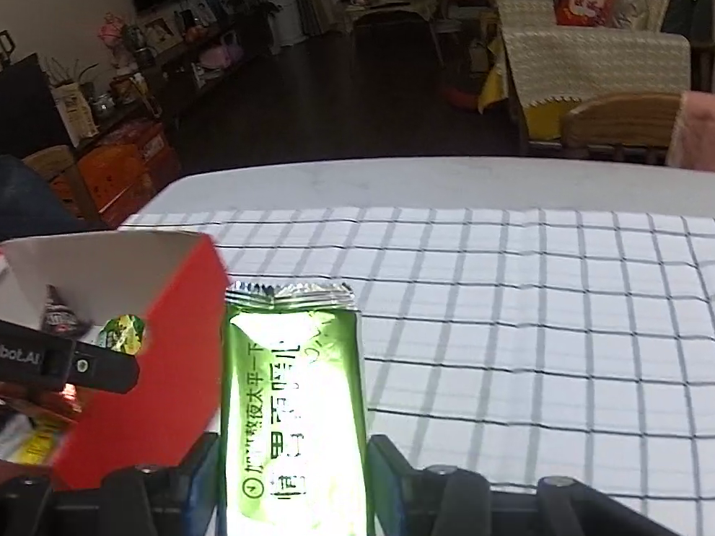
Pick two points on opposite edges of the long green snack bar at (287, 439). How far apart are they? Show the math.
Actual size ≈ 3.6 cm
Edges: (223, 440), (365, 438)
Apparent size = sqrt((365 - 223)^2 + (440 - 438)^2) = 142 px
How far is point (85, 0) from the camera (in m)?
2.63
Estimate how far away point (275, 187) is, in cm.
65.3
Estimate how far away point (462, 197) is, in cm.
54.1
